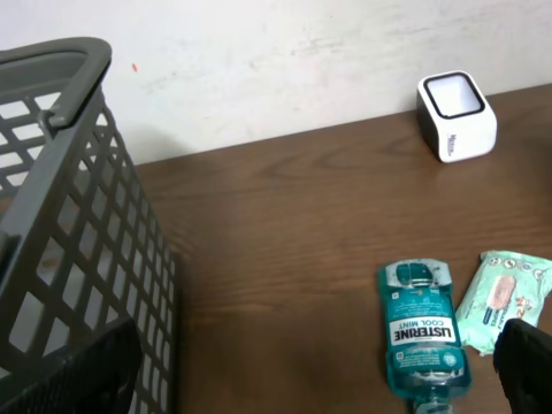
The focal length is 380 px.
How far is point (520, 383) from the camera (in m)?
0.085
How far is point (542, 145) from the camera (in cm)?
55.4
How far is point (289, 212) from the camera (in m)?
0.532
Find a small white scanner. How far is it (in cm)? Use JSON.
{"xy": [455, 116], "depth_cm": 52.8}
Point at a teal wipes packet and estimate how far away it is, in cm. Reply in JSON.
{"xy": [516, 276], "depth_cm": 37.2}
